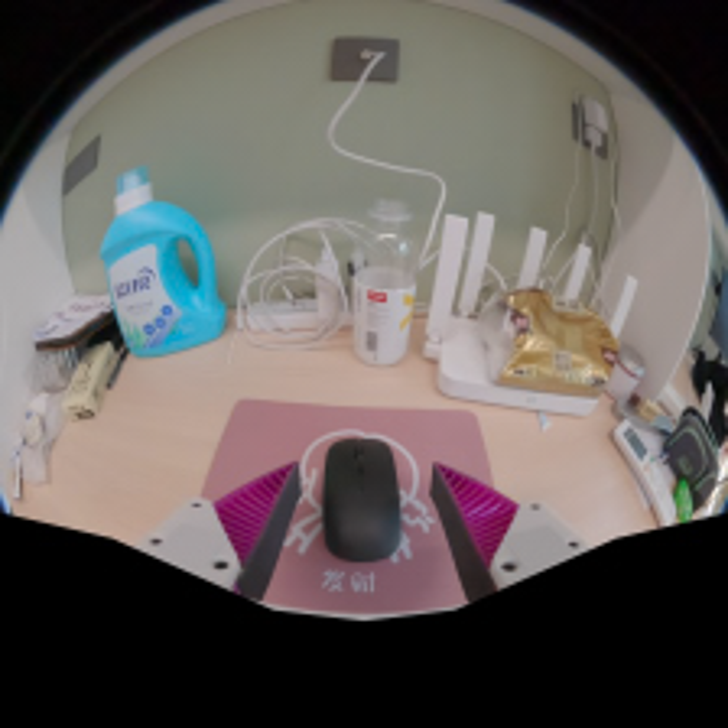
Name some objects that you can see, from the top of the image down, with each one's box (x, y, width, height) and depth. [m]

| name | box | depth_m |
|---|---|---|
| blue detergent bottle | [101, 166, 127, 192] | 0.302 |
| clear plastic bottle | [354, 198, 65, 166] | 0.276 |
| gold snack bag | [497, 289, 124, 107] | 0.254 |
| white power strip | [247, 299, 75, 33] | 0.376 |
| pink mouse pad | [202, 400, 289, 218] | 0.257 |
| black computer mouse | [322, 439, 81, 123] | 0.182 |

